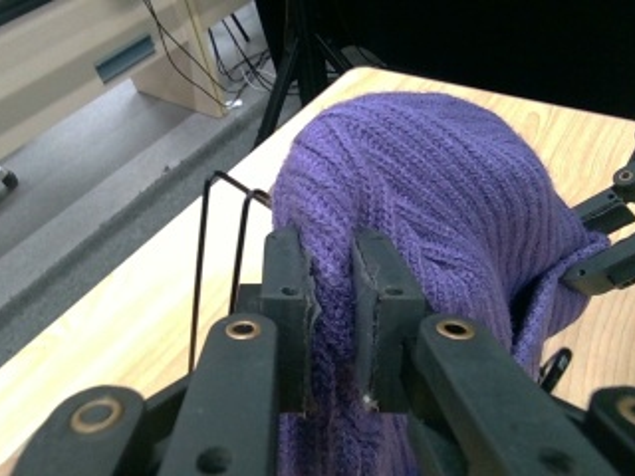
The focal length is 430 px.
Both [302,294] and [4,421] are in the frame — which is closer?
[302,294]

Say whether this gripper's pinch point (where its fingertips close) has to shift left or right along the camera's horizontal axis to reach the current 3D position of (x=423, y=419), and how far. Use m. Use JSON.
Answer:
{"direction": "right", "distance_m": 0.018}

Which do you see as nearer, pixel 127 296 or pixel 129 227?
pixel 127 296

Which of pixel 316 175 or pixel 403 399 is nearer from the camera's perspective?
pixel 403 399

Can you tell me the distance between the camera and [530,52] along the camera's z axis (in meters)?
1.261

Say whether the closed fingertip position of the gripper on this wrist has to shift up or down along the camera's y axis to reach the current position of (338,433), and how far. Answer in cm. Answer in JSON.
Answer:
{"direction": "down", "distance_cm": 3.5}

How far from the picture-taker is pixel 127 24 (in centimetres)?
125.5

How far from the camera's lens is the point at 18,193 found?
151.9 cm

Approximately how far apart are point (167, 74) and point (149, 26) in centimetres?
34.6

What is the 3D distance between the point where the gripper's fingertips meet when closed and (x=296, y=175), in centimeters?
2.7

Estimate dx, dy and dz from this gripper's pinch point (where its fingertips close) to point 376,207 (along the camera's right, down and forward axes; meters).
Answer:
(0.016, -0.016, 0.003)

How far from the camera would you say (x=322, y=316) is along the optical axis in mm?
94

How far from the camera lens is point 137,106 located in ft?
5.973

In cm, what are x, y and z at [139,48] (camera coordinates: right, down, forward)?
(-56.3, -60.2, 131.6)

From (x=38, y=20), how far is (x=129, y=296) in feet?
3.526

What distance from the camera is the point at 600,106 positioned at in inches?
49.65

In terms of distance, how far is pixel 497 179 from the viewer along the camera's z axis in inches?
5.14

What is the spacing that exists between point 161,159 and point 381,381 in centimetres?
159.9

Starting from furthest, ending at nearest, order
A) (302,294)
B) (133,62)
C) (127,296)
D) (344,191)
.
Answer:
(133,62), (127,296), (344,191), (302,294)

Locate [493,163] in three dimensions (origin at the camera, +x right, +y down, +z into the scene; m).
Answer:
(0.051, -0.022, 0.131)

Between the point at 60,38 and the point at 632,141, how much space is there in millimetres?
1296

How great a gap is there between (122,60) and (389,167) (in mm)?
1422

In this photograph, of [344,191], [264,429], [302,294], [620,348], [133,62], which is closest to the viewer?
[264,429]

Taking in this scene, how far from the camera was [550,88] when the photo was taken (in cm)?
130.4

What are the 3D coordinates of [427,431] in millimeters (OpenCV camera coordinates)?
(18, 31, 71)

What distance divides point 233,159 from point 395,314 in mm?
1475

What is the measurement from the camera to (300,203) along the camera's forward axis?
0.375 ft
